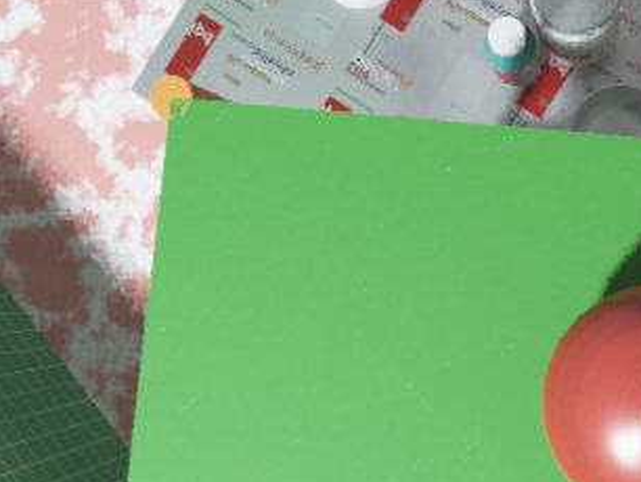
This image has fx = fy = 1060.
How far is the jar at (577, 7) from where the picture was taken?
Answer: The jar at (577, 7) sits about 0.820 m away.
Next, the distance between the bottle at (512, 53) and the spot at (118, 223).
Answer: It comes to 0.430 m.
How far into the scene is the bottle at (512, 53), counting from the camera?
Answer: Its depth is about 0.838 m.
